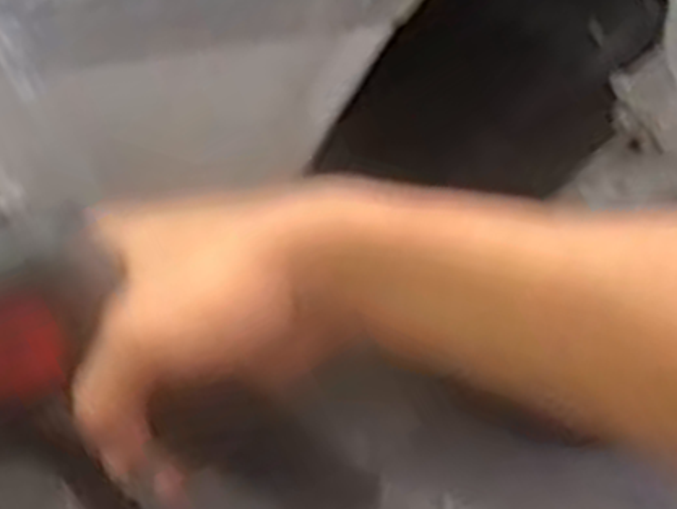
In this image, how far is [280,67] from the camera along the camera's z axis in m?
1.097

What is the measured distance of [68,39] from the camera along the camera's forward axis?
1032mm

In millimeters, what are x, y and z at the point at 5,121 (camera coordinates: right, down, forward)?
(-272, -110, 1038)

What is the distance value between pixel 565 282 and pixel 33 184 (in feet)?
2.552

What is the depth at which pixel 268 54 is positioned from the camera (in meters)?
1.089

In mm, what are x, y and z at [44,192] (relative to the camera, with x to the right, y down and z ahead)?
(-250, -54, 1082)

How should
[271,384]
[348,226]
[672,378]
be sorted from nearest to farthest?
[672,378] → [348,226] → [271,384]

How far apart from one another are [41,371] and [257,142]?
2.349 ft

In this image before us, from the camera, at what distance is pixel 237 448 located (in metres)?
0.469

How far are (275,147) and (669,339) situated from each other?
79.5cm

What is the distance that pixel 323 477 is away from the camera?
0.473 metres

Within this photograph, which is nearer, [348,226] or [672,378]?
[672,378]

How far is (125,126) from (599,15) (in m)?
0.429

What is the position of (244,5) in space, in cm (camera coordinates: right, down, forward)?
(-7.8, -20.1, 106.1)

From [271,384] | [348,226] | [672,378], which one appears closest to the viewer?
[672,378]

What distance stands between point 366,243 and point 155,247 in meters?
0.070

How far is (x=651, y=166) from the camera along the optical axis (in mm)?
1308

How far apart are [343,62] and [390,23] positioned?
0.161 feet

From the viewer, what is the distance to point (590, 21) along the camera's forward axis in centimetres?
120.4

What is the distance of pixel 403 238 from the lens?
0.397 metres

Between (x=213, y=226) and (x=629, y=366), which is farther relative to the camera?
(x=213, y=226)

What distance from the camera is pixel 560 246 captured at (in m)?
0.374

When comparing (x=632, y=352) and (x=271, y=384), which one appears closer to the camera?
(x=632, y=352)
